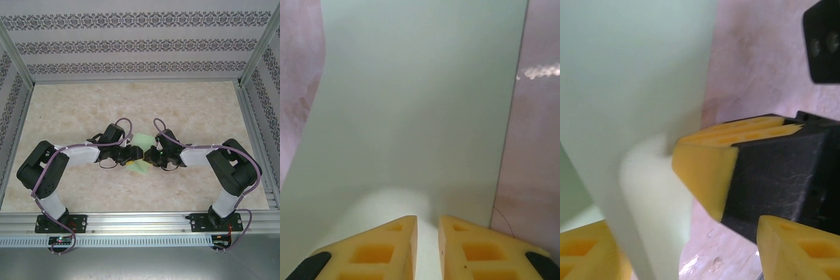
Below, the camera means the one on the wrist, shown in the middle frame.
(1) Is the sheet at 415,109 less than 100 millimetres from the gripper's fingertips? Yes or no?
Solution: yes
